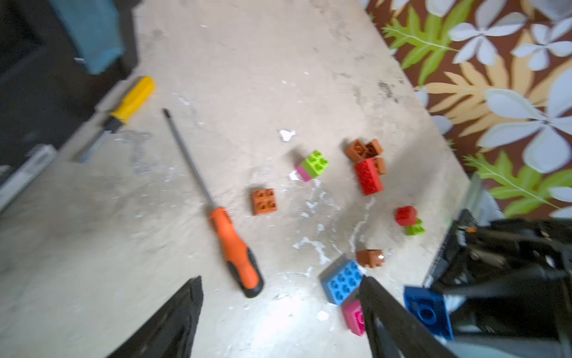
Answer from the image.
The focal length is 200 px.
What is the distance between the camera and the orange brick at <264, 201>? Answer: Around 283 mm
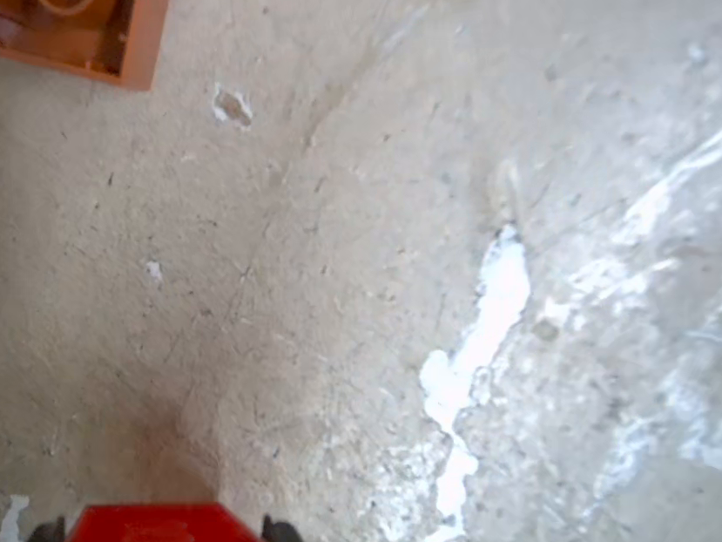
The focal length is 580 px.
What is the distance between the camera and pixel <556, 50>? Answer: Around 126 mm
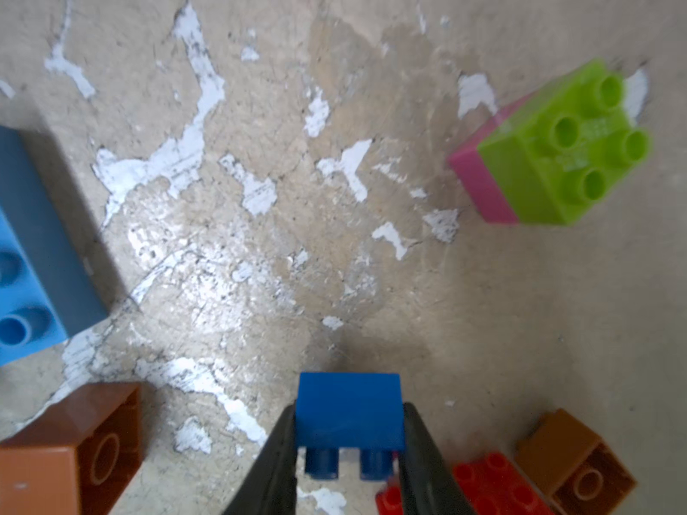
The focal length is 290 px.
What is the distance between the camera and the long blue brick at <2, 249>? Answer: Around 81 mm
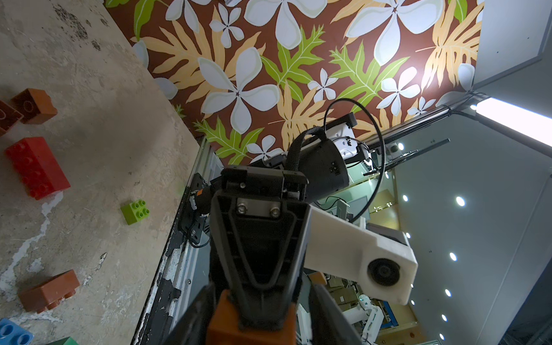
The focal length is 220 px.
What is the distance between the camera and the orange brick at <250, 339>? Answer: Around 72 mm
